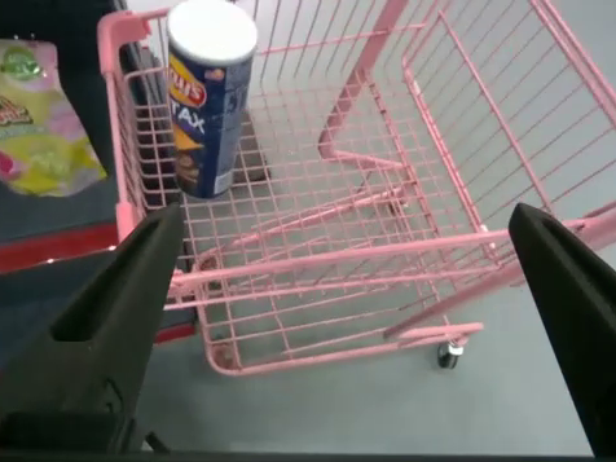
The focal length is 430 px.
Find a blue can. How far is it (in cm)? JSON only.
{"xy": [207, 97], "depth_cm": 33.7}
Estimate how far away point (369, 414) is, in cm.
98.7
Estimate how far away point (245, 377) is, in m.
0.994
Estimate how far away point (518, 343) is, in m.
1.075
